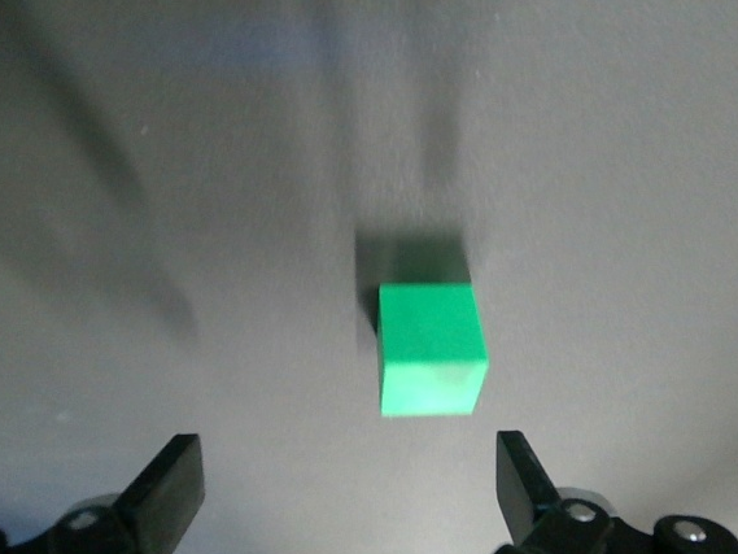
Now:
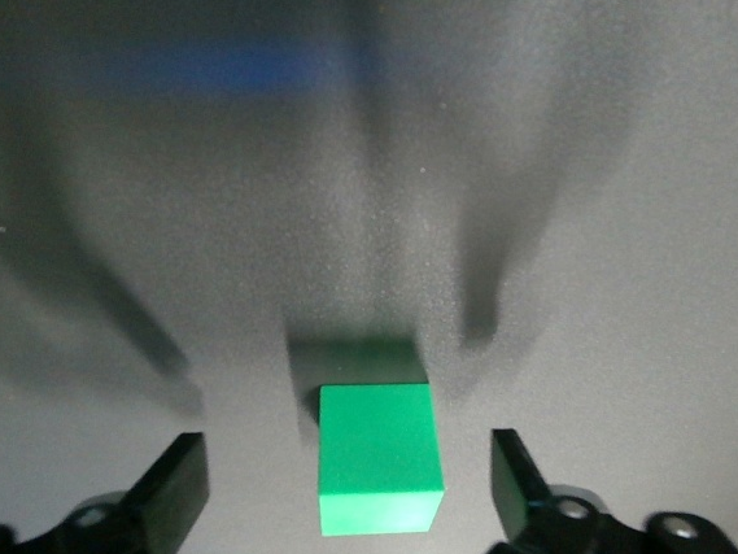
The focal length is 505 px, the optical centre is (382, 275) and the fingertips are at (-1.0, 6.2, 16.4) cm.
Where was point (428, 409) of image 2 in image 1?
[472, 302]
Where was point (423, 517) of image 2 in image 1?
[469, 394]
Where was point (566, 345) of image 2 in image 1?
[590, 247]
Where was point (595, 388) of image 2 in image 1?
[615, 293]
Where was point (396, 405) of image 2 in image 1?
[444, 299]
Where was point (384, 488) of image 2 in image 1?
[438, 358]
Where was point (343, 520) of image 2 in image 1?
[402, 398]
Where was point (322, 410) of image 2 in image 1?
[381, 303]
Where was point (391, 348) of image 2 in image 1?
[440, 249]
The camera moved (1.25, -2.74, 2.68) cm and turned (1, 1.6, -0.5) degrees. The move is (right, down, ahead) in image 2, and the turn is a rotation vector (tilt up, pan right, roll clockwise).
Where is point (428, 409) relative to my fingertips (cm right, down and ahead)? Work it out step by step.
Same point in image 1: (472, 302)
Lens distortion: small
Without the rotation = (472, 302) rotated by (-1, -1.6, 0.5) degrees = (457, 311)
Disparity in y = 311 - 409 = -98 px
Pixels from centre = 311 - 275 = 36 px
Depth = (focal length × move down - pixels from centre × move ahead) / disparity = (505 × (-2.74) - 36 × 2.68) / (-98) = (-1383.7 - 96.48) / (-98) = -1480.18 / (-98) = 15.1 cm
Right of the camera = (x - centre x) × depth / focal length = (428 - 382) × 15.1 / 505 = 1.4 cm
Down from the camera = (y - centre y) × depth / focal length = (409 - 275) × 15.1 / 505 = 4.0 cm
Offset = (right, down, depth) - fingertips = (1.4, 4.0, 15.1) - (-1.0, 6.2, 16.4) = (2.4, -2.2, -1.3) cm
Is that point where the fingertips would close? no
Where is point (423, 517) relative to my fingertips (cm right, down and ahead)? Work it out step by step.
Same point in image 1: (469, 394)
Lens distortion: small
Without the rotation = (469, 394) rotated by (-1, -1.6, 0.5) degrees = (454, 403)
Disparity in y = 403 - 517 = -114 px
Pixels from centre = 403 - 275 = 128 px
Depth = (focal length × move down - pixels from centre × move ahead) / disparity = (505 × (-2.74) - 128 × 2.68) / (-114) = (-1383.7 - 343.04) / (-114) = -1726.74 / (-114) = 15.1 cm
Right of the camera = (x - centre x) × depth / focal length = (423 - 382) × 15.1 / 505 = 1.2 cm
Down from the camera = (y - centre y) × depth / focal length = (517 - 275) × 15.1 / 505 = 7.2 cm
Offset = (right, down, depth) - fingertips = (1.2, 7.2, 15.1) - (-1.0, 6.2, 16.4) = (2.2, 1.0, -1.3) cm
Is that point where the fingertips would close? maybe
